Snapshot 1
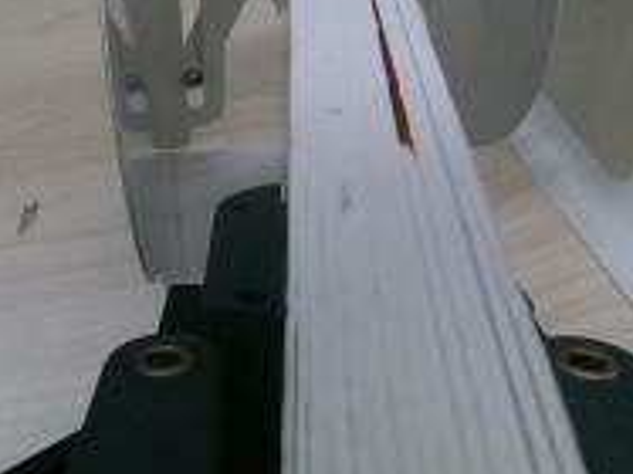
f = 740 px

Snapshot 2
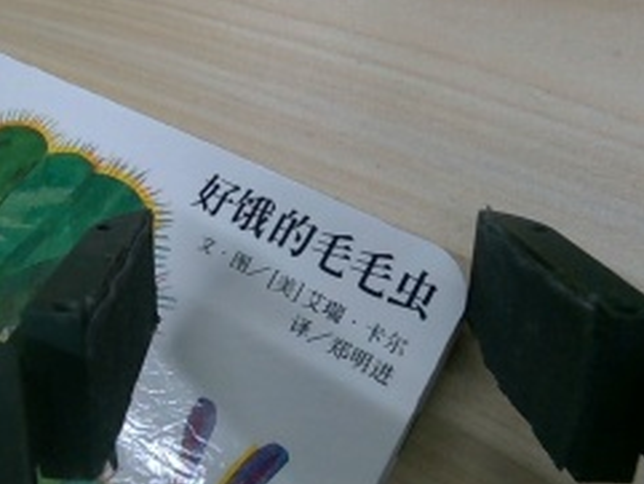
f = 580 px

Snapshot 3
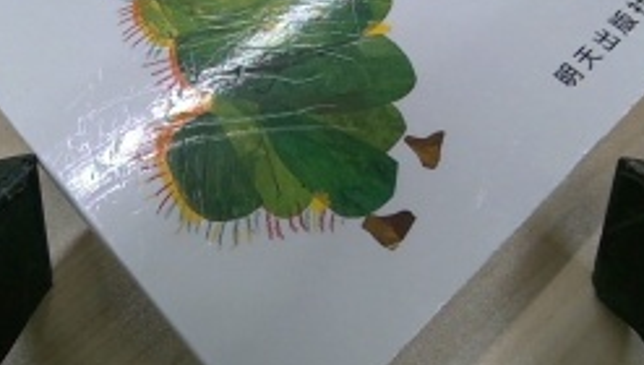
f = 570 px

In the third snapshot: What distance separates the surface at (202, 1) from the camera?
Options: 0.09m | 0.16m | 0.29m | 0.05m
0.09m
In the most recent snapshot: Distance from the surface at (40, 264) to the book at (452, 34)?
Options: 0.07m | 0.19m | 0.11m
0.07m
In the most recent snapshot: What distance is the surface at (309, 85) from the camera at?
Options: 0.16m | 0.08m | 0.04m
0.08m
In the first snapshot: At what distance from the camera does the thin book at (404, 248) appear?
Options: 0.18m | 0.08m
0.08m
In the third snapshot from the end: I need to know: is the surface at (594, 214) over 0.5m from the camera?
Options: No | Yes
No
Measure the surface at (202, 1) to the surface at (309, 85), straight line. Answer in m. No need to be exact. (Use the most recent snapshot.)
0.02m
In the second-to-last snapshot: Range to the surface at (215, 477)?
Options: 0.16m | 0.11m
0.11m
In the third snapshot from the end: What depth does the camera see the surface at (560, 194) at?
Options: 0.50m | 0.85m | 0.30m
0.30m
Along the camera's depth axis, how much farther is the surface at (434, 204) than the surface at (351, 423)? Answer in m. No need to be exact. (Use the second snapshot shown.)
0.02m
